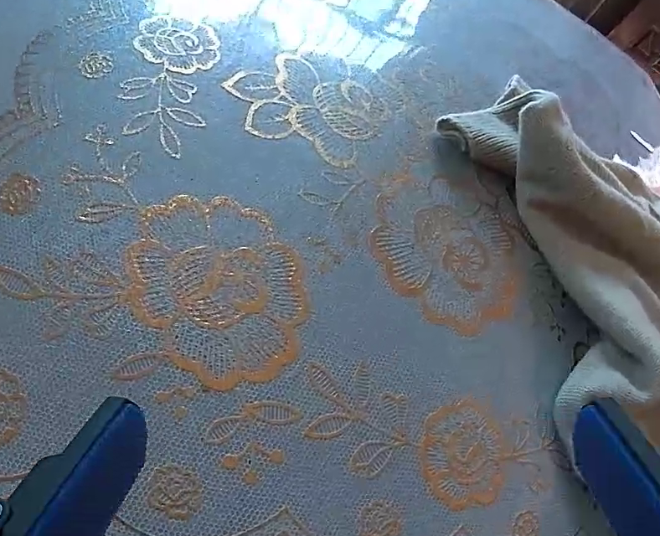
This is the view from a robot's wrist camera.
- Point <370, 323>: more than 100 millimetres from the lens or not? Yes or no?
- Yes
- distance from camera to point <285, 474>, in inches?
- Approx. 7.4 inches
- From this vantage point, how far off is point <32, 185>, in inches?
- Approx. 7.6 inches
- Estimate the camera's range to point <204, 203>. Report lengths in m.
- Approx. 0.228 metres
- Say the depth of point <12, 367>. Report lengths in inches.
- Approx. 6.3 inches
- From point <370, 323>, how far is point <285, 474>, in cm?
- Approx. 8.2 centimetres
